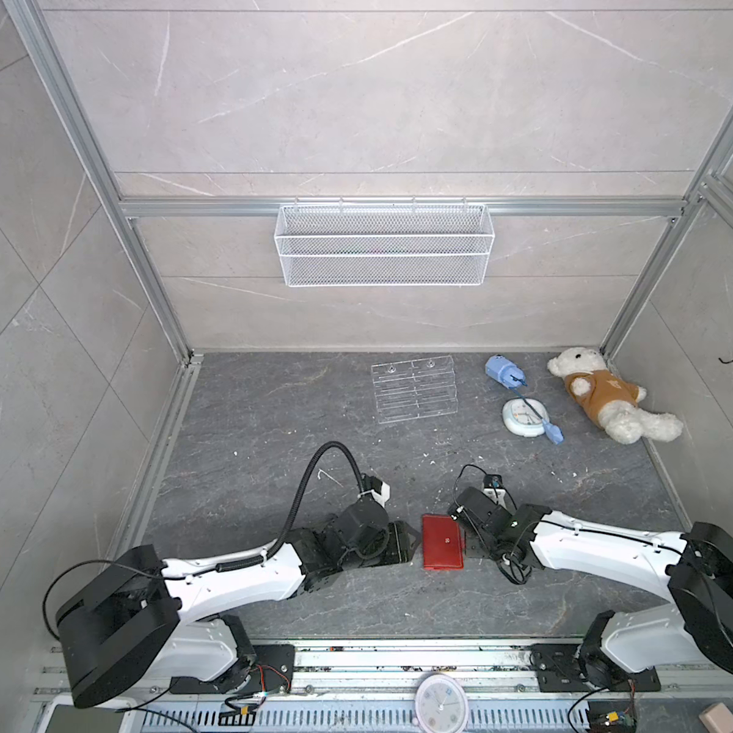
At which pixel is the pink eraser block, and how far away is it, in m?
(717, 718), 0.689 m
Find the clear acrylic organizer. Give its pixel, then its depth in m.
(410, 389), 1.089 m
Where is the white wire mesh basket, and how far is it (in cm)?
(309, 253), 95.6 cm
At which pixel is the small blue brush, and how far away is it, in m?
(556, 435), 1.009 m
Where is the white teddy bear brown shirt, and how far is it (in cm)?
(616, 404), 100.9 cm
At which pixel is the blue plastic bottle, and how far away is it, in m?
(499, 367), 1.116 m
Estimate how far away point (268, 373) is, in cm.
118.9
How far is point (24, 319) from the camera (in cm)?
70.9
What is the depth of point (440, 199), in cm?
93.1
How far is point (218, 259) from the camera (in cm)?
104.9
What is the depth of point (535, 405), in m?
1.079
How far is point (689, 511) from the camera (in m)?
0.983
